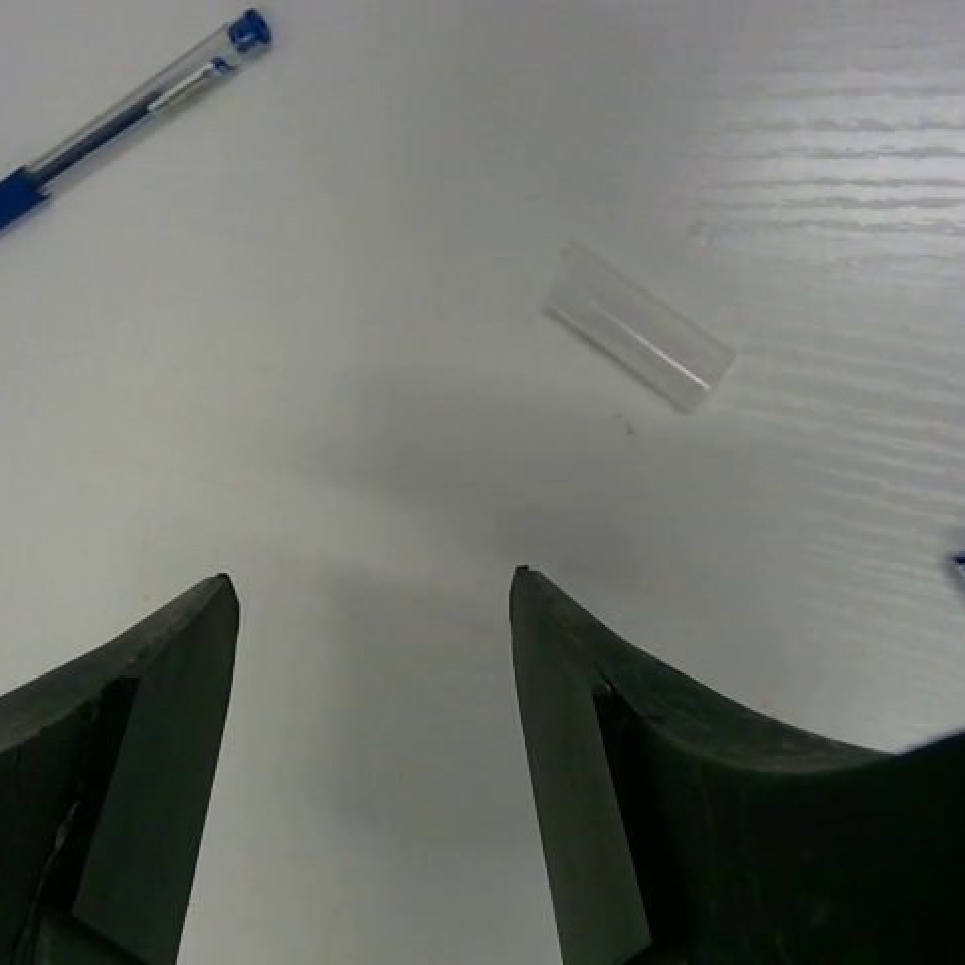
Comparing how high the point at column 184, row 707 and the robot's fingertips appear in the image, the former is lower.
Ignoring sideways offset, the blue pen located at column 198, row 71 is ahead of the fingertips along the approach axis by 132 millimeters.
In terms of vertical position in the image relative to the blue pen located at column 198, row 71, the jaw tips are further down.
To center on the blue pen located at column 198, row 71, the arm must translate left.
